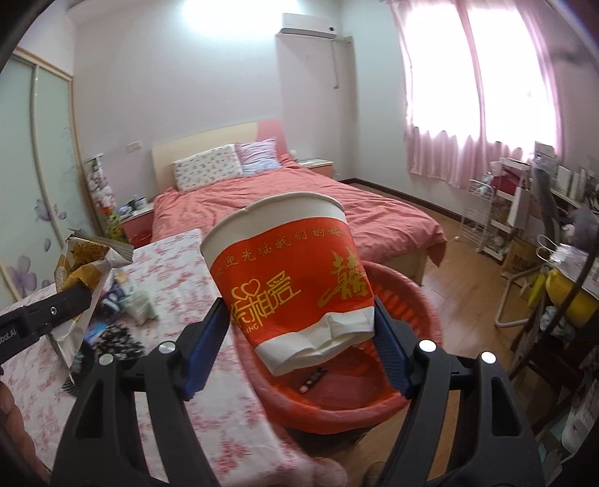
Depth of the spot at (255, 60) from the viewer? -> 200.0 cm
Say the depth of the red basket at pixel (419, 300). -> 29.9 cm
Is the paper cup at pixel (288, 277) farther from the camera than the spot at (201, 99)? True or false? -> False
